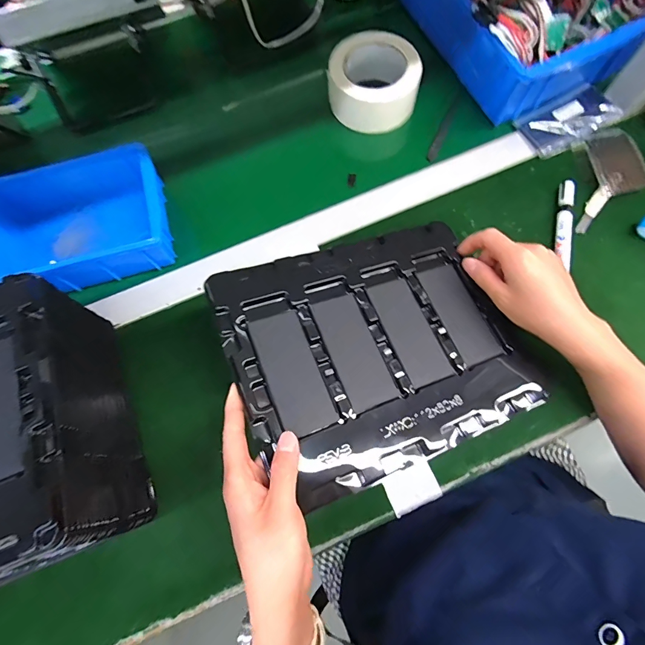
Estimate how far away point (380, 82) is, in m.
0.461
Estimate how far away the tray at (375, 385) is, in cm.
37.0
